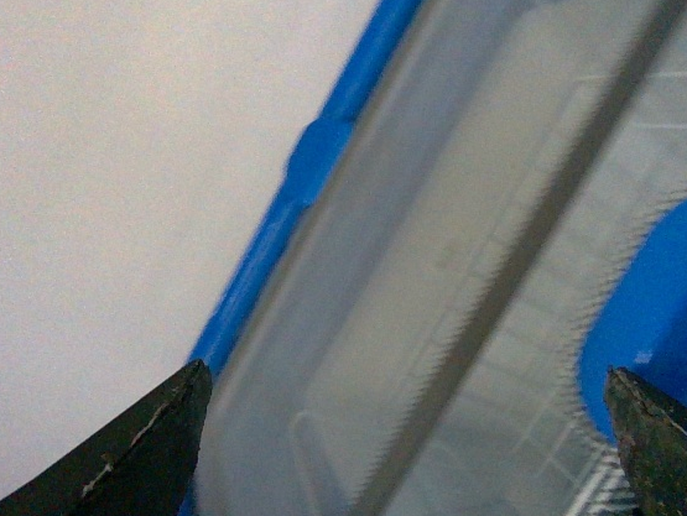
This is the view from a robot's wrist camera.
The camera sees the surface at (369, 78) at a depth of 41.0 centimeters.
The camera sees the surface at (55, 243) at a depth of 42.4 centimeters.
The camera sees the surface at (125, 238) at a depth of 43.6 centimeters.
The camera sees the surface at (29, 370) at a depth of 44.0 centimeters.
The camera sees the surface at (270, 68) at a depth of 43.6 centimeters.
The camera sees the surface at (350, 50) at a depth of 45.1 centimeters.
